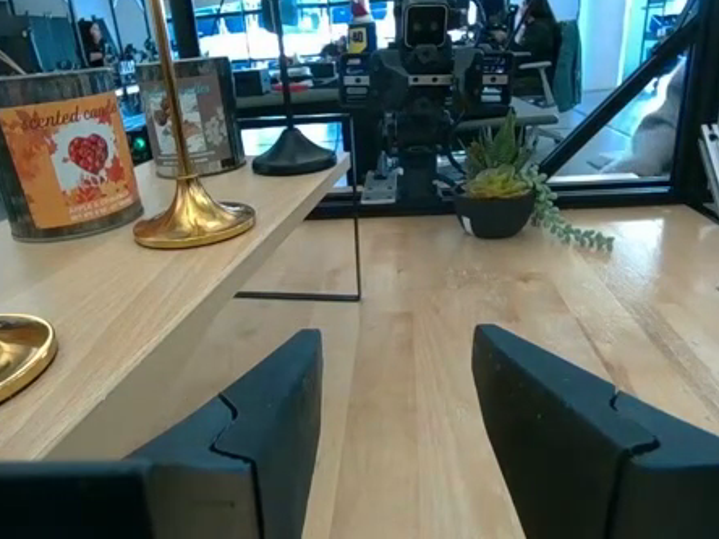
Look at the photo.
jaw tip to the gold candle stick holder at pixel <201, 222> distance - 7.4 inches
